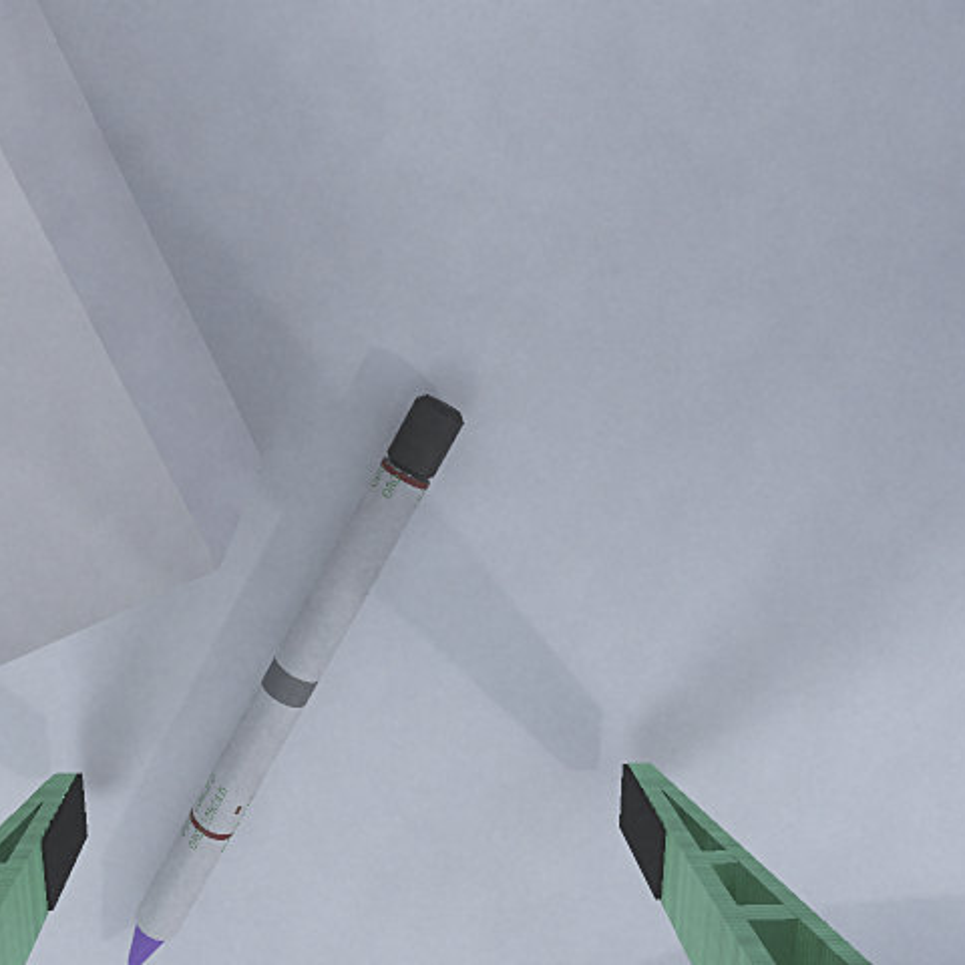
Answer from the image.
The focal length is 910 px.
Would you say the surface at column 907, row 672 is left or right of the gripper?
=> right
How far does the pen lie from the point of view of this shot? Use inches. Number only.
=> 5.0
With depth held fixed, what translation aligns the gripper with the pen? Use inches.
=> left: 0.3, then up: 0.9
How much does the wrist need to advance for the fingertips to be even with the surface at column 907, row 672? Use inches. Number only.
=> 0.2
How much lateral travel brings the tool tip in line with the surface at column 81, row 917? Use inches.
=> left: 1.7
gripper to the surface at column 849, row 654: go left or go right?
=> right
